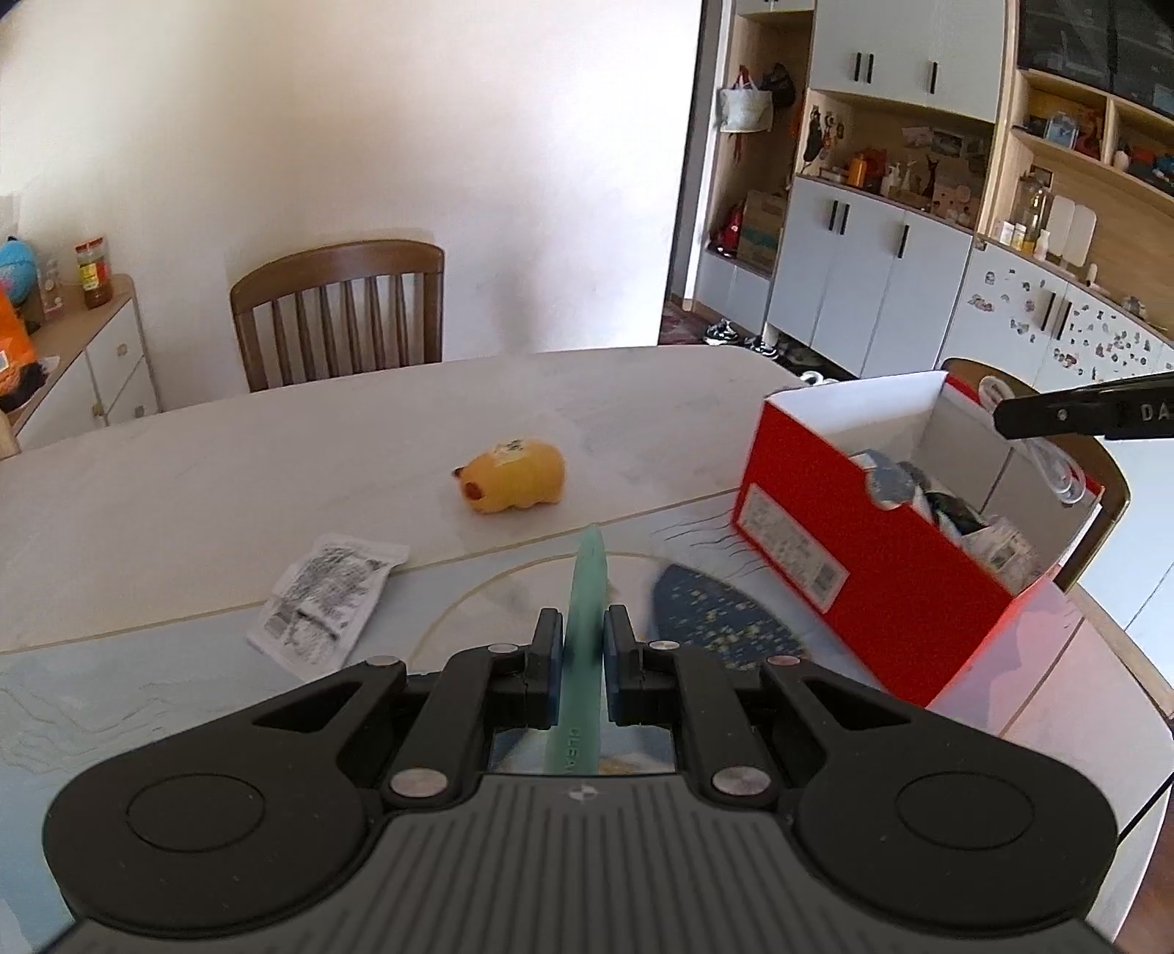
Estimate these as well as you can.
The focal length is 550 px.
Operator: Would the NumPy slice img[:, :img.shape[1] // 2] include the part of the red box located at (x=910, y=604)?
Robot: no
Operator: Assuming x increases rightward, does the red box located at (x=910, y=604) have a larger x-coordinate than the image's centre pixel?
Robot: yes
